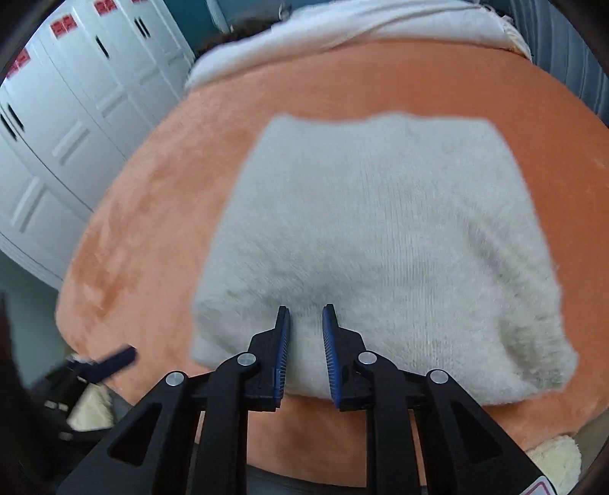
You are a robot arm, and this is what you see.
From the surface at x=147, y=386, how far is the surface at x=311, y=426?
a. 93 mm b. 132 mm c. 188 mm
c
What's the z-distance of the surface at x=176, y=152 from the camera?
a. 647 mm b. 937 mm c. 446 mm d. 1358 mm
c
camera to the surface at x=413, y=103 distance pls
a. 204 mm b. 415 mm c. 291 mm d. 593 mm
c
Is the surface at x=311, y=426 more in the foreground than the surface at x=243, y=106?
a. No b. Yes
b
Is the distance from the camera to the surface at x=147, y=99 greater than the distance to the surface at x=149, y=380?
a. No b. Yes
b
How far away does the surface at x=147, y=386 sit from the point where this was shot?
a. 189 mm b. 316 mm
a
